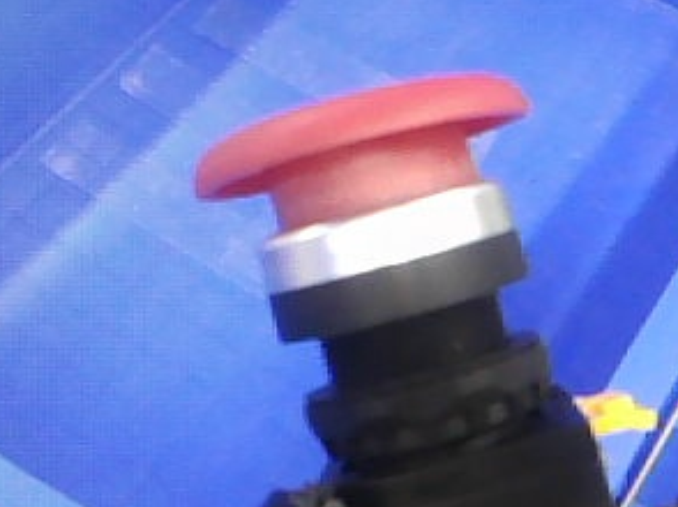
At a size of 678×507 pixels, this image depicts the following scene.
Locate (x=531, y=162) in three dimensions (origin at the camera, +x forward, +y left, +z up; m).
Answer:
(0.536, -0.092, 0.044)

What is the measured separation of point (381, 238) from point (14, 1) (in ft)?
1.35

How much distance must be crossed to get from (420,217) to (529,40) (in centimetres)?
48.7

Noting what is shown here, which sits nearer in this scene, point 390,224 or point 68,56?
point 390,224

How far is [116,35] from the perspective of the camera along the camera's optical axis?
557mm

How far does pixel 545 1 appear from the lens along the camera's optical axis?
59.4cm

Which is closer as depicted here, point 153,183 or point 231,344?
point 231,344

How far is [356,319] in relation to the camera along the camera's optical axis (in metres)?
0.11

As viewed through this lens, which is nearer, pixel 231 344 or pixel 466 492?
pixel 466 492

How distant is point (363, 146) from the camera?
114mm

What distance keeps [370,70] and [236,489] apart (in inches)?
8.91

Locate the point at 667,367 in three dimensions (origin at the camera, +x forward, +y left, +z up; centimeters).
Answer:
(29.3, -8.7, -3.0)

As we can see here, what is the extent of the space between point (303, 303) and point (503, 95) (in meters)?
0.03

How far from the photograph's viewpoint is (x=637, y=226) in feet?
1.68

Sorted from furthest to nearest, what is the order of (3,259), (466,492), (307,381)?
1. (3,259)
2. (307,381)
3. (466,492)

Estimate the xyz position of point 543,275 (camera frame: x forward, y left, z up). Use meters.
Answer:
(0.502, -0.091, -0.010)

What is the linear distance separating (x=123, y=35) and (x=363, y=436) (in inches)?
18.69

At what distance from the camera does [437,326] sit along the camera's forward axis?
0.374 feet

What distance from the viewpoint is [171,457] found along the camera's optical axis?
17.91 inches

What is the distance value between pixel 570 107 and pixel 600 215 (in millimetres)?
66

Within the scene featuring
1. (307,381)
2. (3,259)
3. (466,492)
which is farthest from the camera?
(3,259)

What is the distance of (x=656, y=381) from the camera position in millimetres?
290

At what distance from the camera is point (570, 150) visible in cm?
53.9
